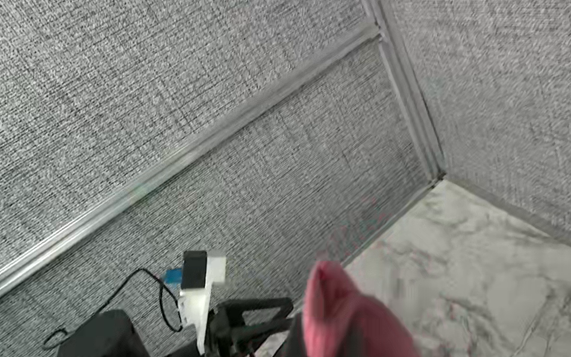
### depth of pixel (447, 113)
It's about 83.0cm away.

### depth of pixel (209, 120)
It's about 75.8cm away.

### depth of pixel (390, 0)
It's about 75.4cm away.

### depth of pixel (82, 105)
It's about 67.7cm away.

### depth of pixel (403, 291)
It's about 78.7cm away.

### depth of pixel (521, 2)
It's about 50.0cm away.

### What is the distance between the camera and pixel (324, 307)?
I'd say 9.5cm.

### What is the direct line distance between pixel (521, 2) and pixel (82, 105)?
My estimate is 68.3cm.

